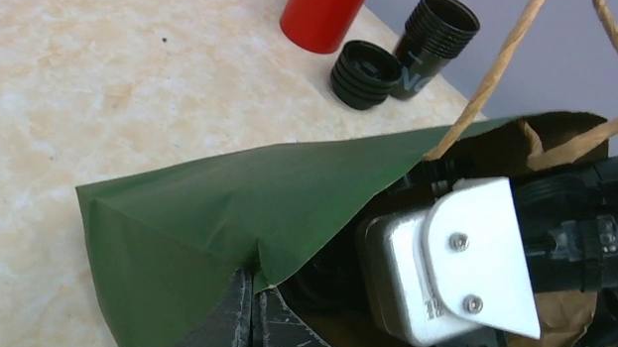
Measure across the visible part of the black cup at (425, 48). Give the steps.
Physical size ≈ 7.3 cm
Endpoints: (404, 31), (445, 64)
Size in pixels = √((445 - 404)² + (64 - 31)²) = 53 px
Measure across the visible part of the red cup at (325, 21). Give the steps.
Physical size ≈ 10.9 cm
Endpoints: (280, 21), (352, 21)
Size in pixels = 352 - 280 = 72 px
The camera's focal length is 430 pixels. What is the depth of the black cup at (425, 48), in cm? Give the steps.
Distance = focal length · physical size / size in pixels = 430 · 7.3 / 53 = 59.2 cm
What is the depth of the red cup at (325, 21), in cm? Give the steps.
Distance = focal length · physical size / size in pixels = 430 · 10.9 / 72 = 65.1 cm
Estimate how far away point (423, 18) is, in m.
0.566
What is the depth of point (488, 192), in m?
0.130
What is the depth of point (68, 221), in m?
0.393
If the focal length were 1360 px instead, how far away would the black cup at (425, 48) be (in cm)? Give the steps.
Distance = focal length · physical size / size in pixels = 1360 · 7.3 / 53 = 187.3 cm
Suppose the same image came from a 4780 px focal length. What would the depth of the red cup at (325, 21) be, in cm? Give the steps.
Distance = focal length · physical size / size in pixels = 4780 · 10.9 / 72 = 723.6 cm
